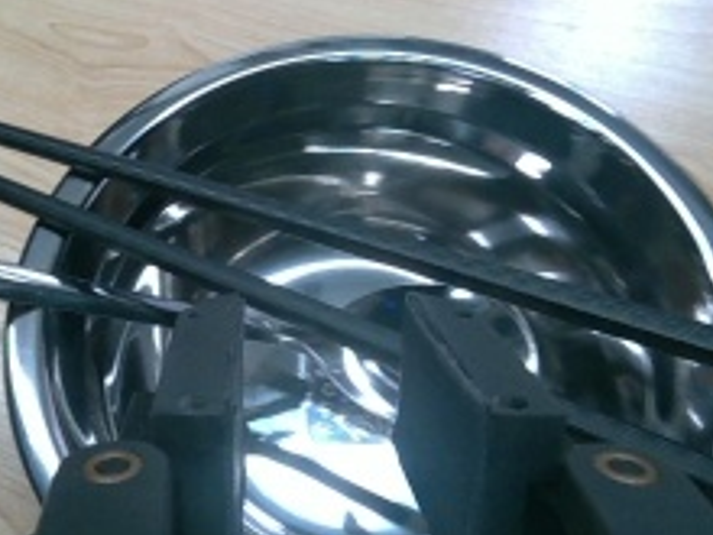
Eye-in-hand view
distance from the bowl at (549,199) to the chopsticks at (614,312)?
6.8 cm
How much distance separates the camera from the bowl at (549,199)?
16.7 cm
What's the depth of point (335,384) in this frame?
16.4 cm
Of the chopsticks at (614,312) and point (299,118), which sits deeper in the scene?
point (299,118)
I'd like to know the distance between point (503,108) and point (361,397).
7.2 cm
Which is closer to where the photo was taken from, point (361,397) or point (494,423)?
point (494,423)
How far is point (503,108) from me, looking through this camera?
16.5 cm
